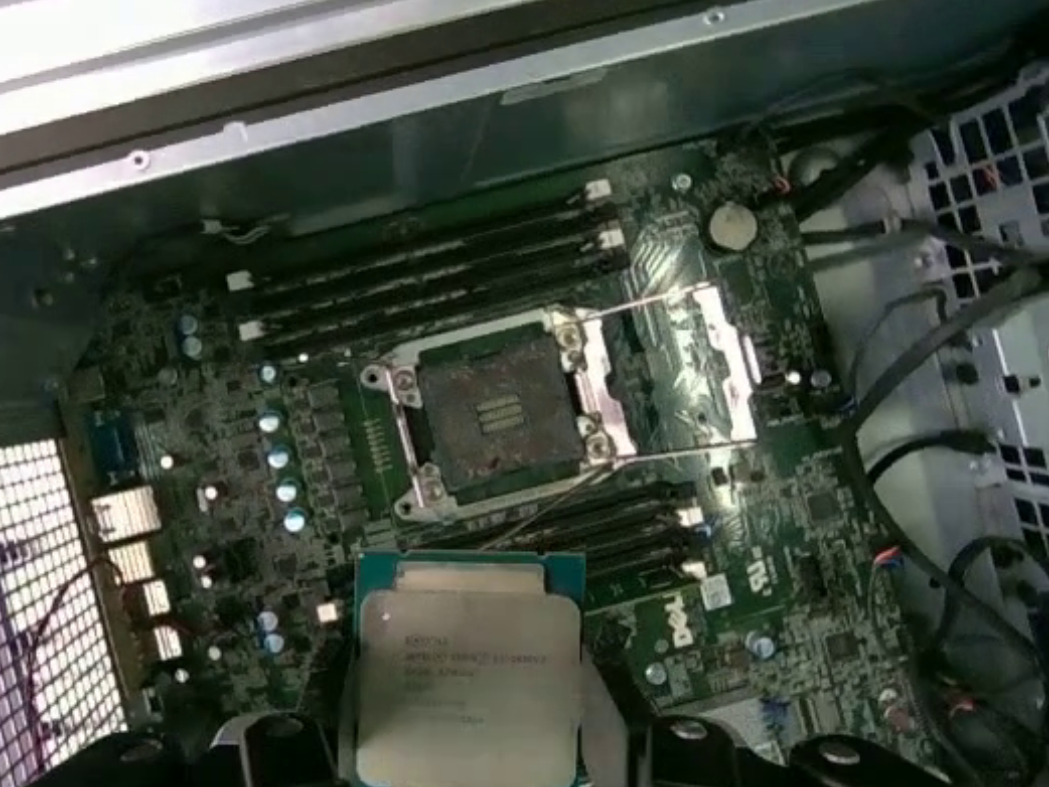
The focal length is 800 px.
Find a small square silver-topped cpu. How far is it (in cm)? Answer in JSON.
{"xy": [468, 673], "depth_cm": 15.3}
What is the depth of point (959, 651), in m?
0.328
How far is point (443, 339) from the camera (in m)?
0.330
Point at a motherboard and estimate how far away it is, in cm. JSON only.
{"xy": [578, 361], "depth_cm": 32.9}
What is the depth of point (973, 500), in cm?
34.8
